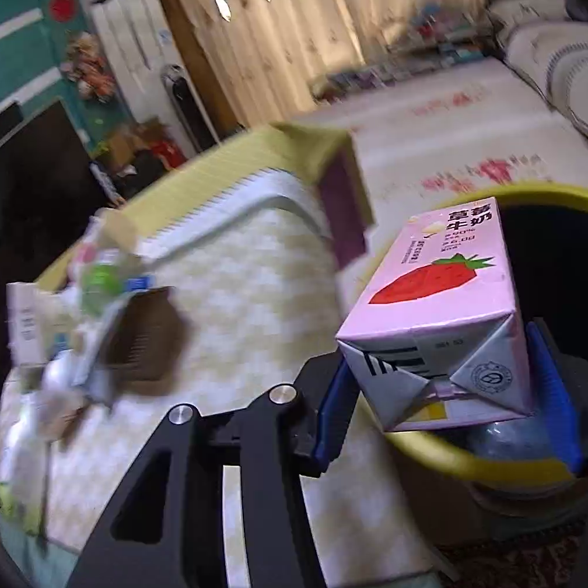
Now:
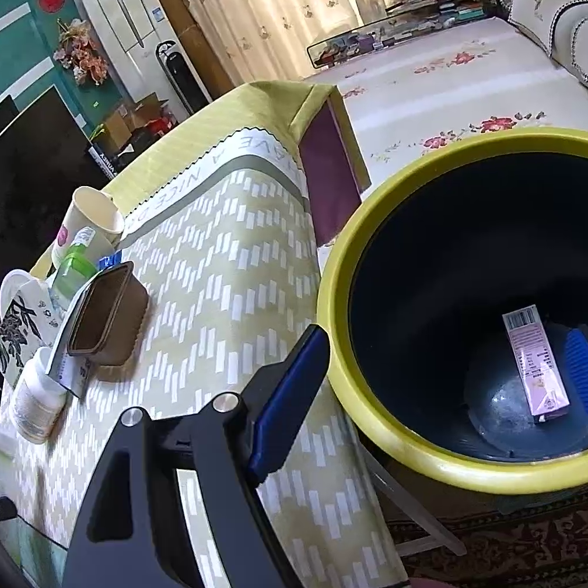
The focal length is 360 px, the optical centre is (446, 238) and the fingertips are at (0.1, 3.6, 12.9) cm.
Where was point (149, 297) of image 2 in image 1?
[184, 319]
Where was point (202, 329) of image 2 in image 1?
[248, 351]
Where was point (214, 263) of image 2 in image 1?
[255, 293]
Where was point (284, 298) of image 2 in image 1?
[322, 326]
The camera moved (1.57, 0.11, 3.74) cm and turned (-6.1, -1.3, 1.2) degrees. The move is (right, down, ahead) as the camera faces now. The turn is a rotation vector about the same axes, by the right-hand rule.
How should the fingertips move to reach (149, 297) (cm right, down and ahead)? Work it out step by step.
Match in image 1: (184, 319)
Lens distortion: too large to triangulate
Estimated depth ~ 17.4 cm
Right of the camera ~ -19.6 cm
Down from the camera ~ 3.8 cm
Offset = (right, down, depth) - fingertips = (-19.6, 3.8, 17.4) - (0.1, 3.6, 12.9) = (-19.7, 0.2, 4.5) cm
Would the fingertips close on that exact spot? no
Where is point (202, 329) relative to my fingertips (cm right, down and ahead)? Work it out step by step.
Match in image 1: (248, 351)
Lens distortion: too large to triangulate
Estimated depth ~ 14.4 cm
Right of the camera ~ -12.1 cm
Down from the camera ~ 4.5 cm
Offset = (right, down, depth) - fingertips = (-12.1, 4.5, 14.4) - (0.1, 3.6, 12.9) = (-12.2, 0.9, 1.5) cm
Would the fingertips close on that exact spot? no
